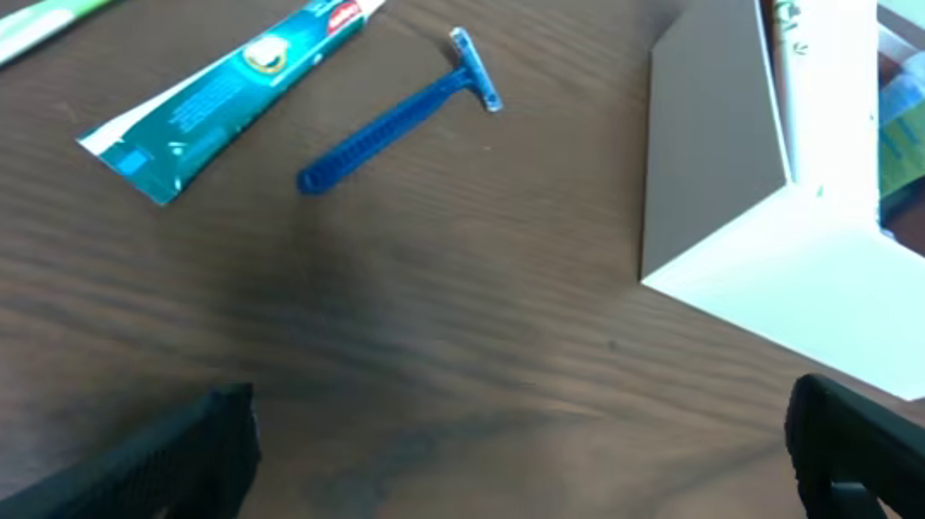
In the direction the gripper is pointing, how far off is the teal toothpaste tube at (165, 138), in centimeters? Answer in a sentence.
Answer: The fingertips would come level with the teal toothpaste tube at (165, 138) after a forward move of 11.2 cm.
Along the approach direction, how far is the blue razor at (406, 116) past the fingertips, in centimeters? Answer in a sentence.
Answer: Measured along the approach axis, the fingertips are short of the blue razor at (406, 116) by 16.8 cm.
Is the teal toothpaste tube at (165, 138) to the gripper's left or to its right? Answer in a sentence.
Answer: For alignment with the teal toothpaste tube at (165, 138), the direction of travel is left.
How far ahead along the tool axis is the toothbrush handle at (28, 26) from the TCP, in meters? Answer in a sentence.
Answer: The fingertips would come level with the toothbrush handle at (28, 26) after a forward move of 0.129 m.
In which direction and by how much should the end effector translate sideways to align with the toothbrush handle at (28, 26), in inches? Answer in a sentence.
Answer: The TCP must translate sideways to align with the toothbrush handle at (28, 26), by 6.6 in to the left.
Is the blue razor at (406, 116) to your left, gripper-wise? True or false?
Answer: true
